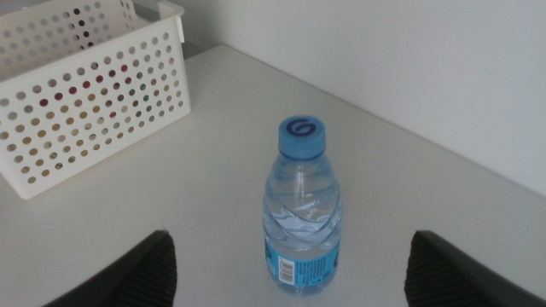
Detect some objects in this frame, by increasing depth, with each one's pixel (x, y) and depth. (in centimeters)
- clear plastic water bottle: [302, 215]; 27.2 cm
- white plastic basket: [82, 82]; 41.1 cm

